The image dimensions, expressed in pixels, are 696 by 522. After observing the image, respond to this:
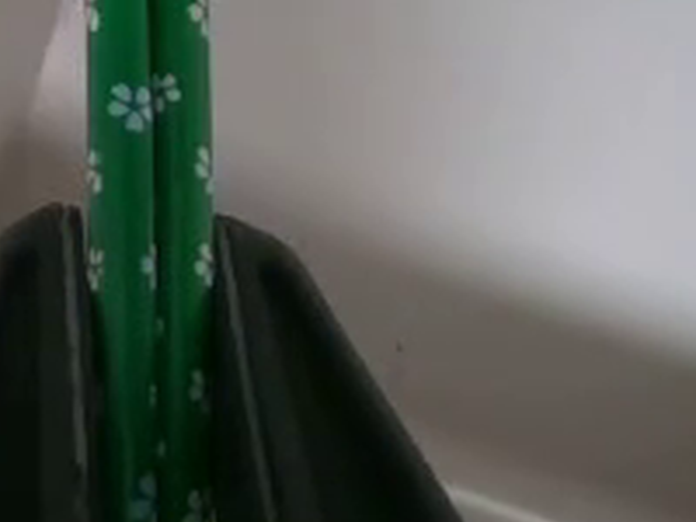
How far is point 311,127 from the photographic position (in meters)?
0.484

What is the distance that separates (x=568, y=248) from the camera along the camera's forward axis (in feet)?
1.626

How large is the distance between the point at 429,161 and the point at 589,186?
6.3cm

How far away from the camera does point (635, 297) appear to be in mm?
499

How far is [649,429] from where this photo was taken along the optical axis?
1.667 feet

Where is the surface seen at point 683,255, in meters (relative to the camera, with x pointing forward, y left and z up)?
(0.497, -0.127, 0.002)

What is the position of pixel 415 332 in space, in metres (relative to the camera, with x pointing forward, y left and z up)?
(0.499, -0.026, -0.030)

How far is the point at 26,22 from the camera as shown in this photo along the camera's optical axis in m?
0.412

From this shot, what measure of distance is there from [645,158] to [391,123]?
98 millimetres

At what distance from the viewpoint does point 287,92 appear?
48.2 cm

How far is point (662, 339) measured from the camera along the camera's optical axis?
0.502 metres

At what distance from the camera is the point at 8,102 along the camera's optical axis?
42.9 cm

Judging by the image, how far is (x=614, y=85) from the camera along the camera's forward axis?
1.606ft

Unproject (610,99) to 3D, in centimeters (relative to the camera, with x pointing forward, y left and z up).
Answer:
(49.0, -9.9, 6.4)
